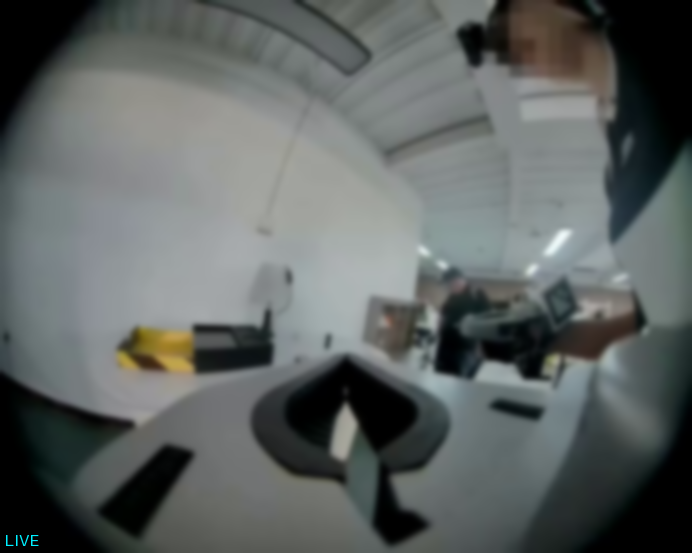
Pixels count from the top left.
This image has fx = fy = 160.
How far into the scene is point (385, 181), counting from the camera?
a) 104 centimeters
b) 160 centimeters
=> b
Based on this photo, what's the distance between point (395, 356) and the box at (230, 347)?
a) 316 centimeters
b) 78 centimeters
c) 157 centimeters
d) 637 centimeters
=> c
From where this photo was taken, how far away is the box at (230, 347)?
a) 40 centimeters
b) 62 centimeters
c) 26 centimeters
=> a
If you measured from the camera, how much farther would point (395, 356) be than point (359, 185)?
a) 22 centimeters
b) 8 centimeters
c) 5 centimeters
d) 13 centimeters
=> a
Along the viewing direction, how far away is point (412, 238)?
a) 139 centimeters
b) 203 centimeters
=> b
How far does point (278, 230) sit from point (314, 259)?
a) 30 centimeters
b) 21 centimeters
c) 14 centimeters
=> a
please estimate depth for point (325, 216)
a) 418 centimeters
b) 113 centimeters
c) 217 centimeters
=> b
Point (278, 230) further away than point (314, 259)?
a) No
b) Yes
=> a
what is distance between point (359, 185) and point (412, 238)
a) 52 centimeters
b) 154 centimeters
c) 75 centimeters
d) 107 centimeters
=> d
